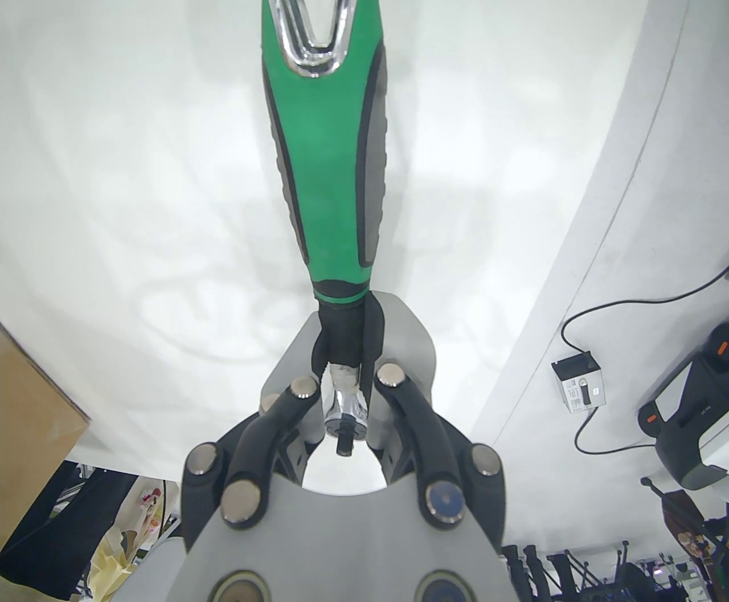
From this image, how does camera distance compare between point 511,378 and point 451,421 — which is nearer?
point 451,421

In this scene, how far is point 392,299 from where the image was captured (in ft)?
0.354

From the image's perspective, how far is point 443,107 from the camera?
83 mm

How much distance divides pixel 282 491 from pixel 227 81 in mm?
116

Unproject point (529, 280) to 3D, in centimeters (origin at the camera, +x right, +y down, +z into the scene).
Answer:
(7.5, -0.9, 11.9)

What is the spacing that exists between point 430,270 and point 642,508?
261.5cm

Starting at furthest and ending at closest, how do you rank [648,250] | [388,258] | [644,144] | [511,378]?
1. [511,378]
2. [648,250]
3. [644,144]
4. [388,258]

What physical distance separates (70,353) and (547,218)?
11.86 inches

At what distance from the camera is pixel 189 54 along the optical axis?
0.258 feet

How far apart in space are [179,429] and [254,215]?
230 mm

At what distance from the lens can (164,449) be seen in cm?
27.6

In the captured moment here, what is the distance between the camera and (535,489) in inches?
57.13

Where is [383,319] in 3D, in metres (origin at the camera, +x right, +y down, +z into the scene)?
(0.009, 0.007, 0.102)

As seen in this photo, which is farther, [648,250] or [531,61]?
[648,250]

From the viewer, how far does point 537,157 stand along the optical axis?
0.292 ft

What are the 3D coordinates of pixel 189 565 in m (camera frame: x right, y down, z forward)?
(-0.031, 0.048, 0.048)

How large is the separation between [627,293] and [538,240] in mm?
962

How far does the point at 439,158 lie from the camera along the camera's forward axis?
0.092 m

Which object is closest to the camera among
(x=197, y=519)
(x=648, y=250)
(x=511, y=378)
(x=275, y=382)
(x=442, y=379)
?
(x=197, y=519)

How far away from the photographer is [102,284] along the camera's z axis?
145 mm

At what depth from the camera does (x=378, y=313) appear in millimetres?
104

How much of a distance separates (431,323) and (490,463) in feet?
0.248

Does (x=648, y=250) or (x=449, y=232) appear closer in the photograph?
(x=449, y=232)
